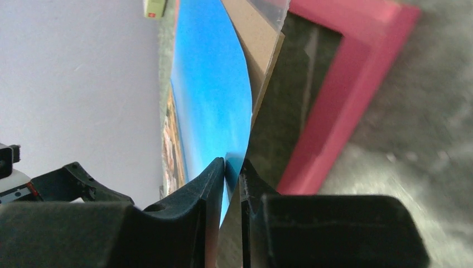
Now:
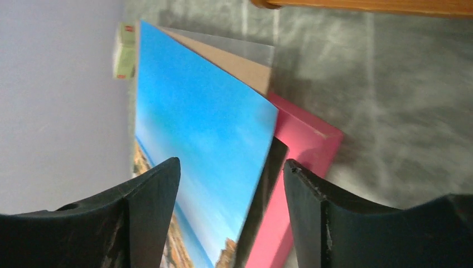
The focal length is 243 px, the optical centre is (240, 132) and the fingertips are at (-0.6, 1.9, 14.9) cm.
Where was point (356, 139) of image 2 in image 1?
[440, 12]
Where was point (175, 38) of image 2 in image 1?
out of view
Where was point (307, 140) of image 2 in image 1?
[368, 23]
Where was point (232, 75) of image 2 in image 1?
out of view
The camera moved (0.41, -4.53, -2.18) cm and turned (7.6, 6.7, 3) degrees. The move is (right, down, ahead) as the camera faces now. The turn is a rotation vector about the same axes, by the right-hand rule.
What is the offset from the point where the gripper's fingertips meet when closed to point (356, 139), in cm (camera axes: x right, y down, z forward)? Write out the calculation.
In image 1: (440, 12)
Lens distortion: small
Corrected for the turn = (440, 12) rotated by (-7.6, -6.7, -3) degrees = (383, 49)
Parallax in y = 49 − 139 = -90 px
Pixels from centre = 49 − 132 = -83 px
Depth = (focal length × move down − pixels from centre × move ahead) / parallax = (243 × (-4.53) − (-83) × (-2.18)) / (-90) = (-1100.79 − 180.94) / (-90) = -1281.73 / (-90) = 14.2 cm
Right of the camera = (x − centre x) × depth / focal length = (356 − 240) × 14.2 / 243 = 6.8 cm
Down from the camera = (y − centre y) × depth / focal length = (139 − 132) × 14.2 / 243 = 0.4 cm
Offset = (right, down, depth) − fingertips = (6.8, 0.4, 14.2) − (-0.6, 1.9, 14.9) = (7.4, -1.5, -0.7) cm
Between the fingers? no
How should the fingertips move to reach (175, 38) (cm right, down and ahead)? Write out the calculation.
In image 1: out of view, so can't triangulate
Depth by eye ≈ 27.0 cm
Right of the camera = (x − centre x) × depth / focal length = (175 − 240) × 27.0 / 243 = -7.2 cm
Down from the camera = (y − centre y) × depth / focal length = (38 − 132) × 27.0 / 243 = -10.4 cm
Offset = (right, down, depth) − fingertips = (-7.2, -10.4, 27.0) − (-0.6, 1.9, 14.9) = (-6.6, -12.3, 12.1) cm
Between the fingers? no
